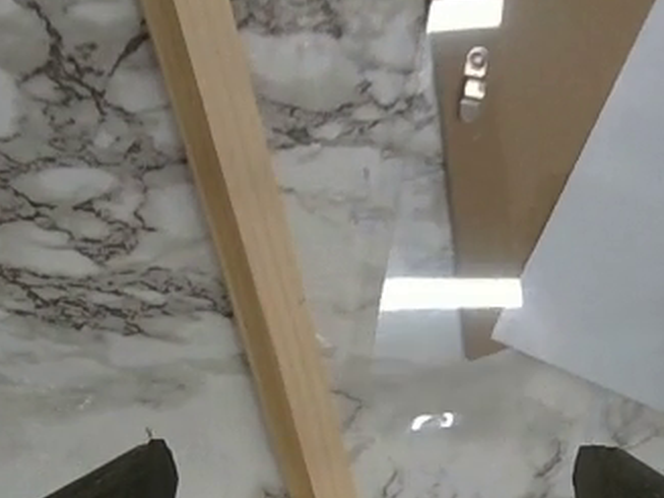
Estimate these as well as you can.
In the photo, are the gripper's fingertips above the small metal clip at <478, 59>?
No.
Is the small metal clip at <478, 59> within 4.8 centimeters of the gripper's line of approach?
Yes.
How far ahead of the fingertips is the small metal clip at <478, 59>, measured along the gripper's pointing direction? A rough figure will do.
17 centimeters.
